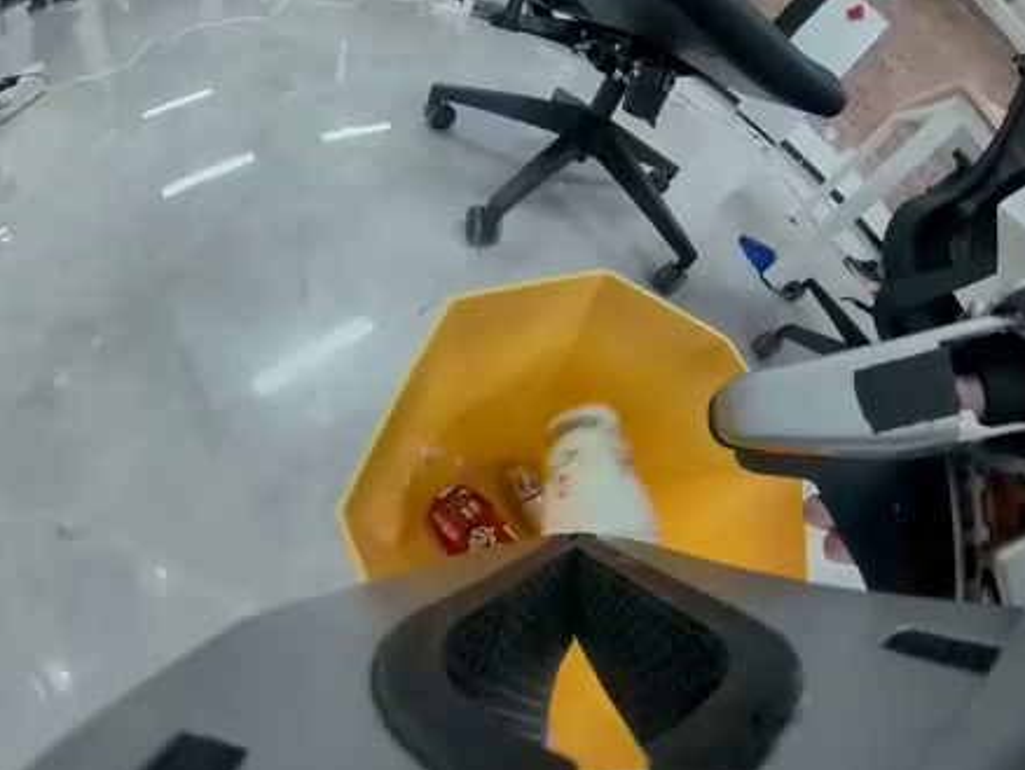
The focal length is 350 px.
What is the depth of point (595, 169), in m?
0.846
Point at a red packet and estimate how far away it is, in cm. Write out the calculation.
Location: (473, 518)
Endpoints: (440, 539), (492, 507)
Span in the image = sqrt((492 - 440)**2 + (539 - 507)**2) = 61 px
Physical span ~ 6.2 cm
Depth = focal length * physical span / span in the image = 350 * 6.2 / 61 = 35.6 cm
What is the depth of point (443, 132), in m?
0.669
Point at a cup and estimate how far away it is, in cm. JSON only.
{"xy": [593, 471], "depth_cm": 20.3}
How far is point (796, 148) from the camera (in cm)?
290.1
